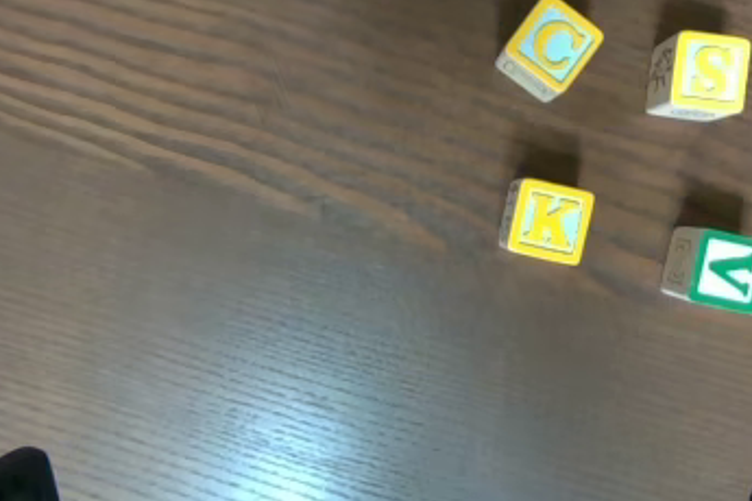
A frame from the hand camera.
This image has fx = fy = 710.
### From the wrist camera's view, on which side of the gripper, right or left, could another object sit without sharing the yellowish cube @ (548, 216)'s side? Answer in JSON.
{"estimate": "left"}

### Before grasping, the arm should get the yellowish cube @ (548, 216) into the image centre. Should the camera yaw left or right? Answer in JSON.
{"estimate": "right"}

